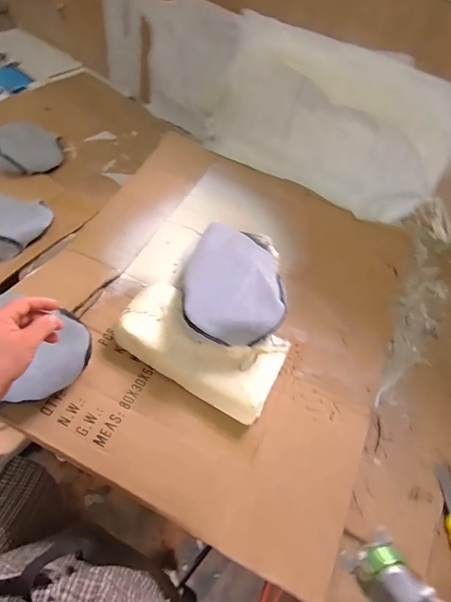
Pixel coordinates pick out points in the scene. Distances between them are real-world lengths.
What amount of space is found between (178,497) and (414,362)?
0.487m

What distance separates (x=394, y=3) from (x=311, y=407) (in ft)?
2.589

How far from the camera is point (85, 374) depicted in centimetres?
62.9

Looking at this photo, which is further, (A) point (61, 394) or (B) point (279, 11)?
(B) point (279, 11)

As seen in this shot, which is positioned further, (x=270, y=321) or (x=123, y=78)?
(x=123, y=78)

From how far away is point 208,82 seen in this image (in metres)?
1.053

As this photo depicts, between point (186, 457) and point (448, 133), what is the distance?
2.686 ft

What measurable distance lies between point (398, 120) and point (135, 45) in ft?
2.894

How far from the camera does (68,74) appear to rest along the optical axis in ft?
4.348

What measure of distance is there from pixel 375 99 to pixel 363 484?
779mm

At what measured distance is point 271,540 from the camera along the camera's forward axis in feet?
1.715

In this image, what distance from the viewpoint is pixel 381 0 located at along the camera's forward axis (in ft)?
2.369

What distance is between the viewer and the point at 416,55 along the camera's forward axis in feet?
2.435

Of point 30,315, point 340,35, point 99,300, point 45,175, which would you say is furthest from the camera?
point 45,175

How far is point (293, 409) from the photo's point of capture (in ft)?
2.036

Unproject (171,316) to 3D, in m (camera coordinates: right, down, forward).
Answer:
(-0.096, 0.027, 0.646)

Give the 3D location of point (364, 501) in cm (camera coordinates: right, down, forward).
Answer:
(21.4, 30.8, 56.1)

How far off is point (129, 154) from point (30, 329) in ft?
2.964

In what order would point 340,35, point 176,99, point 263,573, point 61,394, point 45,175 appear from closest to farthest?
1. point 263,573
2. point 61,394
3. point 340,35
4. point 45,175
5. point 176,99

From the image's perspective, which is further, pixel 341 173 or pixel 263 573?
pixel 341 173

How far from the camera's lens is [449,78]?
73.0 cm

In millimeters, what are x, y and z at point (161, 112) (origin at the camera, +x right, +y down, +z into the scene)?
(-220, -644, 1251)

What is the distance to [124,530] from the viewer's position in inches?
44.71
